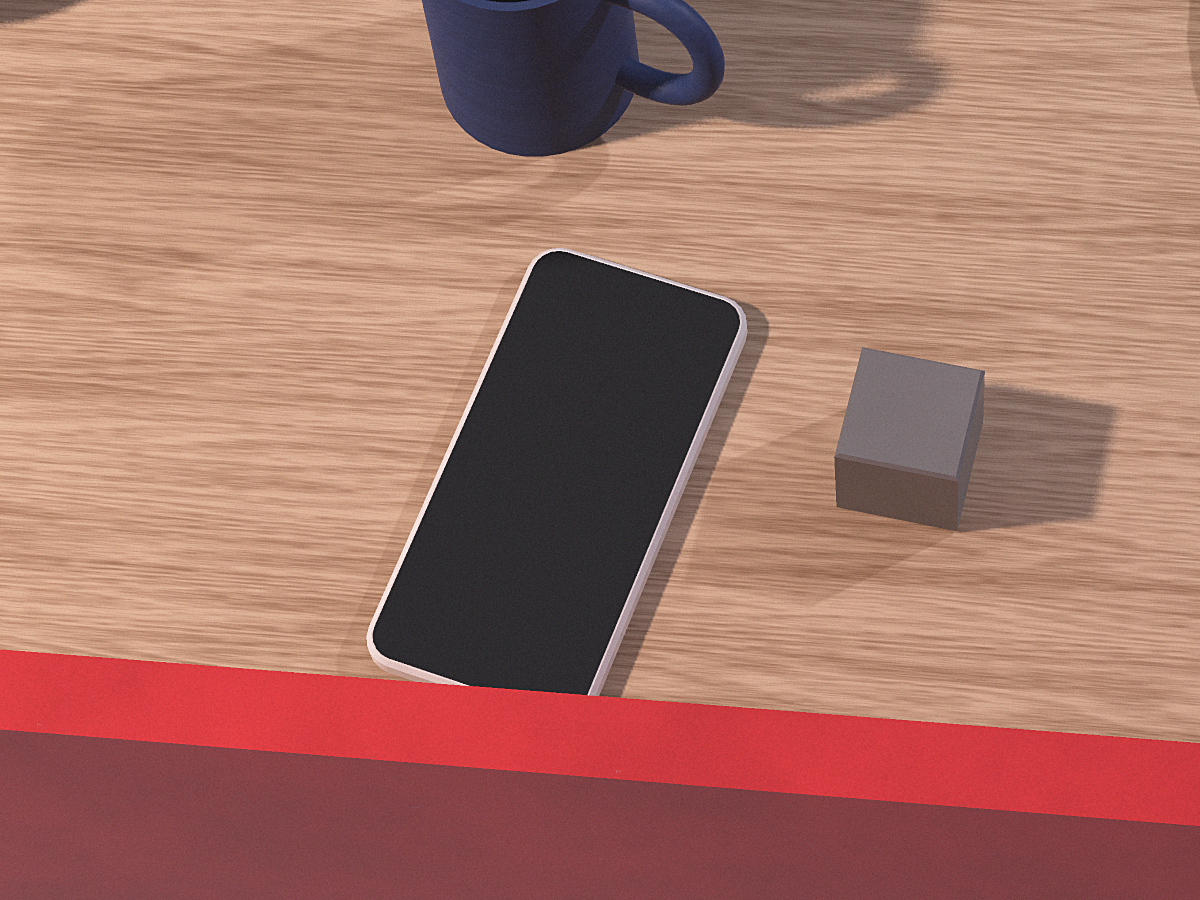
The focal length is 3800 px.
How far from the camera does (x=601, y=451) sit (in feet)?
3.819

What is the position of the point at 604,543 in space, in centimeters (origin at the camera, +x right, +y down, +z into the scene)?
(0.1, 2.8, 115.1)

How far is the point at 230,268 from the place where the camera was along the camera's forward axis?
3.974ft

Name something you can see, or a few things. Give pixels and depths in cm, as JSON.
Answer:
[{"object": "mug", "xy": [559, 67], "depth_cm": 117.5}]

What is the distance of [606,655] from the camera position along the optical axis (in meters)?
1.135

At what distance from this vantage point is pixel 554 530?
1.154 meters

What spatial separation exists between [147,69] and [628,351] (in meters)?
0.195

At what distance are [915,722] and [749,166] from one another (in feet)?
1.228

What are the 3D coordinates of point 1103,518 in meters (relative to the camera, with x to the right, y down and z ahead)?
(0.152, 0.021, 1.151)

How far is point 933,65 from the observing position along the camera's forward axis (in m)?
1.224

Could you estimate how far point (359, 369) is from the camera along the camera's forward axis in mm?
1192

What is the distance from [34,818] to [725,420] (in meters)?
0.308

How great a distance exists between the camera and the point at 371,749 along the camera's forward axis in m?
0.880

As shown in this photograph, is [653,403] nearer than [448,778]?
No

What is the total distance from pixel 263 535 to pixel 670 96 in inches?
7.41

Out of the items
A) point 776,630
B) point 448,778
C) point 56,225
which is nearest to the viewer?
point 448,778

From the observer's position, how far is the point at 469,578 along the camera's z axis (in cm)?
114.9
